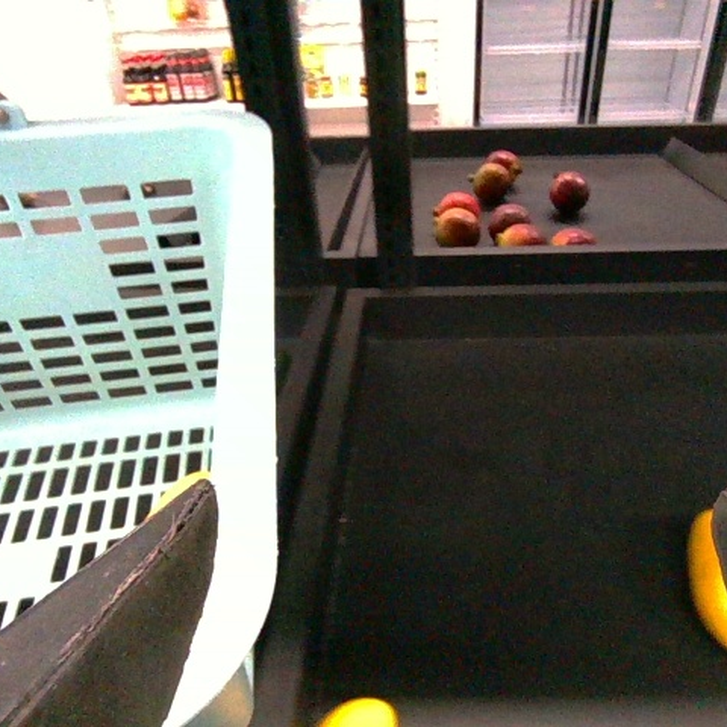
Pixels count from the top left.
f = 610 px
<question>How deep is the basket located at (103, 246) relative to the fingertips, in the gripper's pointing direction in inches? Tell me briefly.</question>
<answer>Approx. 9.9 inches.</answer>
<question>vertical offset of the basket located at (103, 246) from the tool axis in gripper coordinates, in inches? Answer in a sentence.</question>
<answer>Move 1.5 inches down.</answer>
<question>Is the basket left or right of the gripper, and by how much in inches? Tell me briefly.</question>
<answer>7.3 inches to the left, more or less.</answer>
